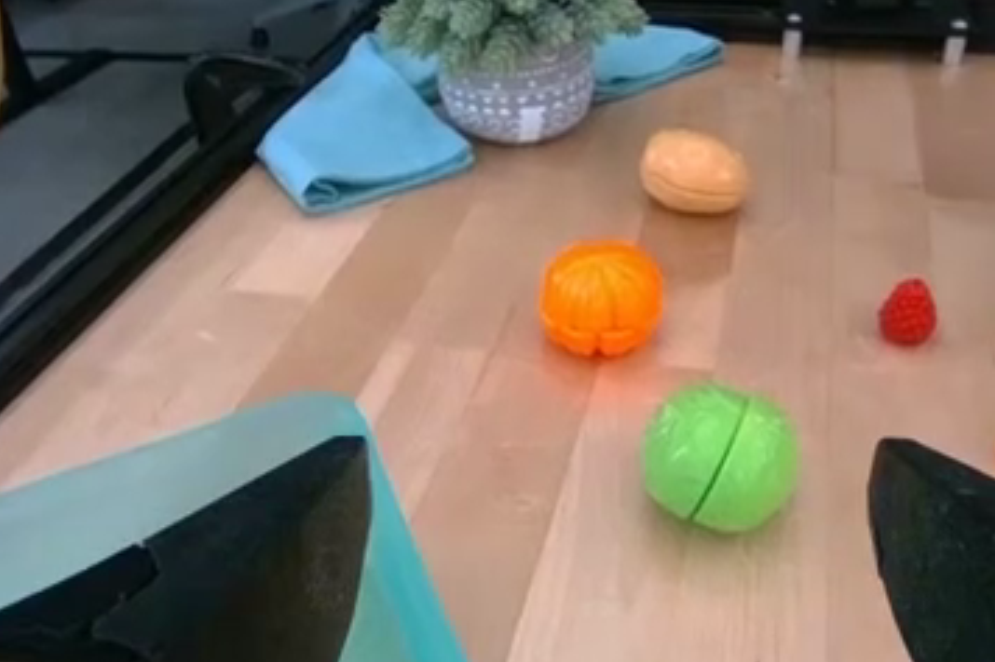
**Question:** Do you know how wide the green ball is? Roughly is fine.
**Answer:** approximately 5 cm

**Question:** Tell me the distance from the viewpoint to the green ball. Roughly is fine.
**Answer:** approximately 29 cm

